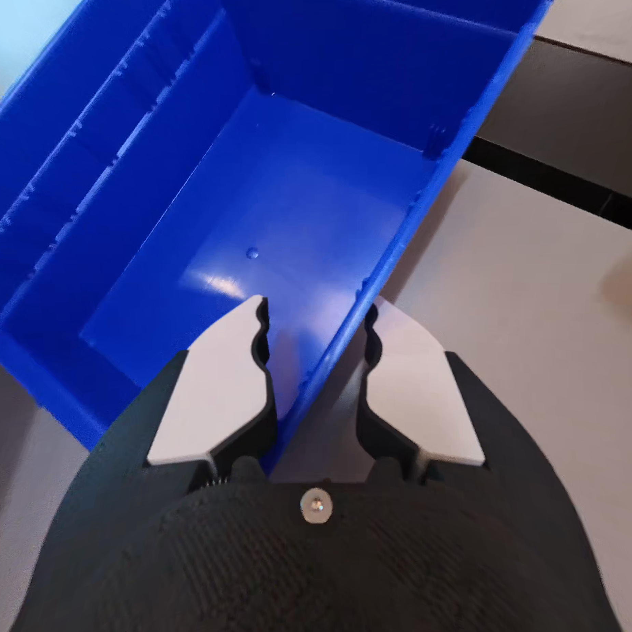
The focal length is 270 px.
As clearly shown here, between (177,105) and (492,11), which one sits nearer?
(492,11)

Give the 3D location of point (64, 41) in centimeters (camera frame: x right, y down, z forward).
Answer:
(-13.3, -14.6, 14.4)

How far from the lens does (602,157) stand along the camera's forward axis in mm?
182

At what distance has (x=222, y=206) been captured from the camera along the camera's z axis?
0.225 meters

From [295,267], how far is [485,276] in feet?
0.428

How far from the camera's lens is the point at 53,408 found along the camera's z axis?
0.531 ft

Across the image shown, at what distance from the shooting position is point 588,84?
0.631 feet

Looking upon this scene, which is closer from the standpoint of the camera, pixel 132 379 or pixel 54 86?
pixel 54 86

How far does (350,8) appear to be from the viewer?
0.151 m

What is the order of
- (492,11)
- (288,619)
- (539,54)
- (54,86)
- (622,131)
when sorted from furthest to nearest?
(539,54)
(622,131)
(54,86)
(492,11)
(288,619)

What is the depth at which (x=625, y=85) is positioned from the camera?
18.7 cm

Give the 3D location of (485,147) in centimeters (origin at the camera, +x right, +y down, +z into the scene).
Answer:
(12.6, -12.6, 20.1)

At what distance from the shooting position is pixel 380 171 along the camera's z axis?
0.674 feet

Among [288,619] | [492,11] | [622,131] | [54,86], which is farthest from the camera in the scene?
[622,131]

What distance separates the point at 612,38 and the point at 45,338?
1.527ft

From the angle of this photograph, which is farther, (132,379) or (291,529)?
(132,379)

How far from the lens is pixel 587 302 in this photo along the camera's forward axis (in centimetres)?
16.9

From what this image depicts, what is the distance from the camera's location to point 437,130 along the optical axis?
18.0 cm

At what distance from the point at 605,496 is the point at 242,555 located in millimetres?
209

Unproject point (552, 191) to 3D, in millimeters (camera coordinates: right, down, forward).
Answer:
(164, -87, 188)

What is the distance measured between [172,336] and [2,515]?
186 mm

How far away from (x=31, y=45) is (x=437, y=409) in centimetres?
48.6

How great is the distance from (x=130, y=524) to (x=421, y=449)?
0.197 ft
